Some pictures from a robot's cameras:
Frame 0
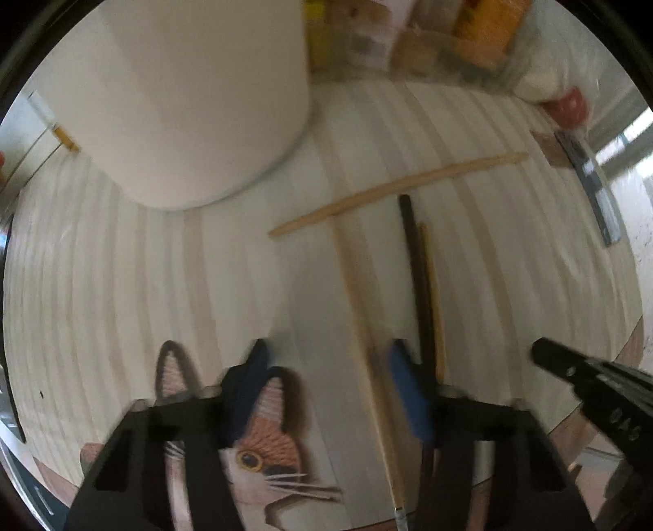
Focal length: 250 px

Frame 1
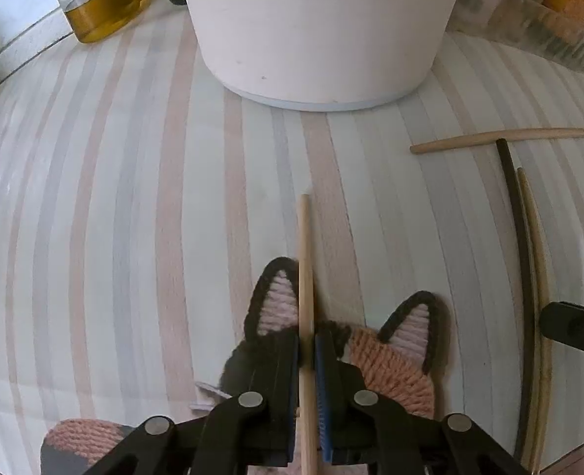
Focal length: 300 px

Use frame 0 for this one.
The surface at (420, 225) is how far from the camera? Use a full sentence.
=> The camera sees the surface at (420, 225) at a depth of 13.6 cm.
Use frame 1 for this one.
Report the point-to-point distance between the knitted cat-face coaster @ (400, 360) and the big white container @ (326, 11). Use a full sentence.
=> The knitted cat-face coaster @ (400, 360) and the big white container @ (326, 11) sit about 15.3 cm from each other.
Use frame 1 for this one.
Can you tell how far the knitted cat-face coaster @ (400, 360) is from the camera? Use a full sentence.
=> The z-distance from the camera to the knitted cat-face coaster @ (400, 360) is 11.9 cm.
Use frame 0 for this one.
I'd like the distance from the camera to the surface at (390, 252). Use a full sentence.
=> The estimated depth of the surface at (390, 252) from the camera is 13.2 cm.
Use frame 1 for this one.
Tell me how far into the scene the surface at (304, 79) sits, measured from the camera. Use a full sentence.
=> The surface at (304, 79) lies at roughly 14.0 cm from the camera.
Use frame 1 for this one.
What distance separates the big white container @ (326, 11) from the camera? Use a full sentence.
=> The big white container @ (326, 11) appears at a camera distance of 9.9 cm.
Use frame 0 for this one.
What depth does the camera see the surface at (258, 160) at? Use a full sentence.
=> The surface at (258, 160) lies at roughly 13.3 cm from the camera.
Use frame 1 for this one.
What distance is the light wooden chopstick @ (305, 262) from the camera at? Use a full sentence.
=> The camera's distance to the light wooden chopstick @ (305, 262) comes out to 13.3 cm.
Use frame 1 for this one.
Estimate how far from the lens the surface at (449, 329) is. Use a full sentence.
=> The photo places the surface at (449, 329) at a depth of 12.7 cm.
